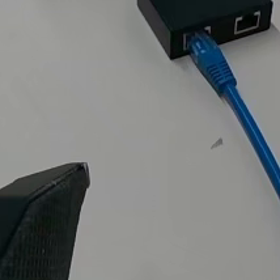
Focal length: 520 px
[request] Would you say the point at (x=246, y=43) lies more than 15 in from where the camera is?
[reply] Nope.
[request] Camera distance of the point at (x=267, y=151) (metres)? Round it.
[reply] Depth: 0.21 m.
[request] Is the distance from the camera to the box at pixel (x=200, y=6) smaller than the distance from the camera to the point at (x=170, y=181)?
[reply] Nope.
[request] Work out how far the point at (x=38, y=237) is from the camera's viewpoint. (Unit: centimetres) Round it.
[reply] The point at (x=38, y=237) sits about 8 cm away.
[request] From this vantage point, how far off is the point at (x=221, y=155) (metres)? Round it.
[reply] Around 0.21 m.
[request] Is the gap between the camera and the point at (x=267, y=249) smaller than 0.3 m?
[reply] Yep.
